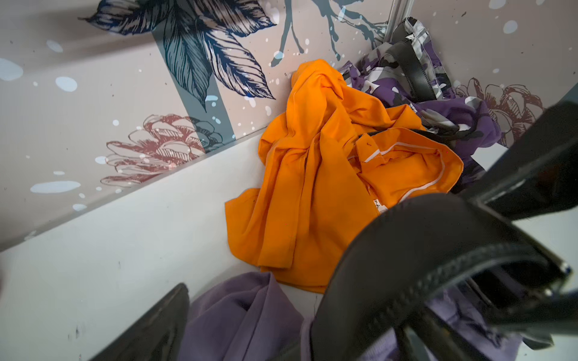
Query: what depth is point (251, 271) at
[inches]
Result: 12.0
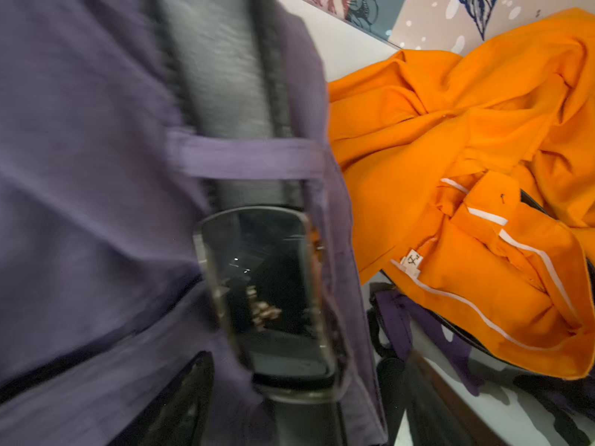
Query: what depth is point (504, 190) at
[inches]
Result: 10.4
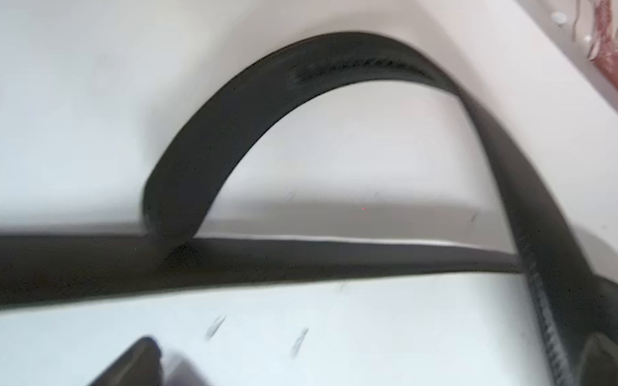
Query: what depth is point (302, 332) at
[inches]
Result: 9.1
